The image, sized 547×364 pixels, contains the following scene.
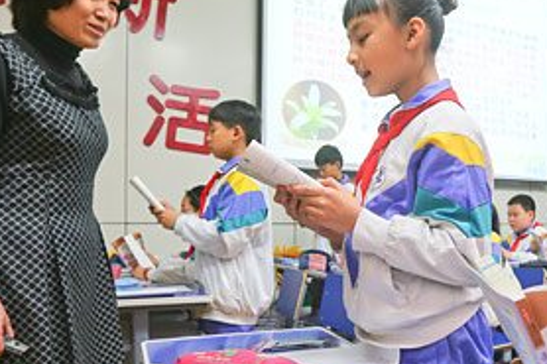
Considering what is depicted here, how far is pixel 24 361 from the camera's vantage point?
118 centimetres

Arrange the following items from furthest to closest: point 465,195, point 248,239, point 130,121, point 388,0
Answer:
point 130,121 → point 248,239 → point 388,0 → point 465,195

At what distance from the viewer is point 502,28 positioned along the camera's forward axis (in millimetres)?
4759

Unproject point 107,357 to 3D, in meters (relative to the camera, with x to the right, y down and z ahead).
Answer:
(-0.37, 0.41, 1.35)

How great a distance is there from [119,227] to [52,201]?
8.66ft

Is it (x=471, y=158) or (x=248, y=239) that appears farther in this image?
(x=248, y=239)

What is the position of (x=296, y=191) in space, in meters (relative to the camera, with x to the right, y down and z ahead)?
(0.05, 0.02, 0.97)

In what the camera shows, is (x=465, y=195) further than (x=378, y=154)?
No

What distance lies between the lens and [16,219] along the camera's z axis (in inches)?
47.3

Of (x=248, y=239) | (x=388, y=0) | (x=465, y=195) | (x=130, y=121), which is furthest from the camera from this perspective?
(x=130, y=121)

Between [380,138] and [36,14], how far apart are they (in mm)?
790

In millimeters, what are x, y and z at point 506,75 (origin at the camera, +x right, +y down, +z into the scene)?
(2119, -967, 4762)

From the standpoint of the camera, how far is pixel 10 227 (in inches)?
47.0

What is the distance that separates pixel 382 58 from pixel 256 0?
10.8ft

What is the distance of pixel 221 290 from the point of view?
226cm

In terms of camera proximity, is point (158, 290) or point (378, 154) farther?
point (158, 290)

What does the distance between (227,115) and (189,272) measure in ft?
2.44

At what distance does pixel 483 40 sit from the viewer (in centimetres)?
466

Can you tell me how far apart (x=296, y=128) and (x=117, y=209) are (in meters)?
1.33

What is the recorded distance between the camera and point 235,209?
2.18 meters

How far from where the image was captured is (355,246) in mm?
904

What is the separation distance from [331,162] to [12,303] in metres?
2.63

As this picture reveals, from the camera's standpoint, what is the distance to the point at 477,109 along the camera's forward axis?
15.2 ft
